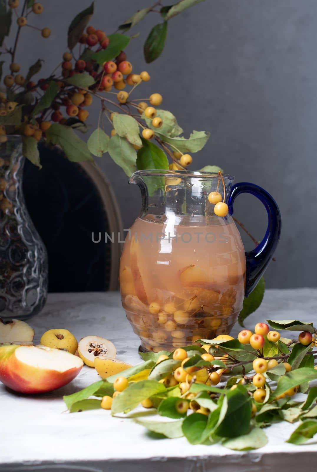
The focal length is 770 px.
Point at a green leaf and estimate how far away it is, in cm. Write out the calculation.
Location: (135, 395)
Opposite edges: (111, 408), (159, 382)
Span in the image = sqrt((159 - 111)^2 + (408 - 382)^2) = 55 px
Real span ≈ 5.2 cm
Distance = focal length * real span / span in the image = 770 * 5.2 / 55 = 72.8 cm
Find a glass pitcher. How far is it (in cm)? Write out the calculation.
Location: (188, 258)
Opposite edges: (167, 350), (210, 174)
Span in the image = sqrt((210 - 167)^2 + (350 - 174)^2) = 181 px
Real span ≈ 20.9 cm
Distance = focal length * real span / span in the image = 770 * 20.9 / 181 = 88.9 cm
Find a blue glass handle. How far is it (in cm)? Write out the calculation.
Location: (270, 235)
Opposite edges: (251, 291), (257, 185)
Span in the image = sqrt((257 - 251)^2 + (291 - 185)^2) = 106 px
Real span ≈ 12.9 cm
Distance = focal length * real span / span in the image = 770 * 12.9 / 106 = 93.7 cm
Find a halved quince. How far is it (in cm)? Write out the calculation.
Location: (95, 349)
Opposite edges: (78, 350), (115, 348)
Span in the image = sqrt((115 - 78)^2 + (350 - 348)^2) = 37 px
Real span ≈ 4.4 cm
Distance = focal length * real span / span in the image = 770 * 4.4 / 37 = 91.6 cm
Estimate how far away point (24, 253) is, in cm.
108.3
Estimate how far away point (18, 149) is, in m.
1.06
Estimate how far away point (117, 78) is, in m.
1.03
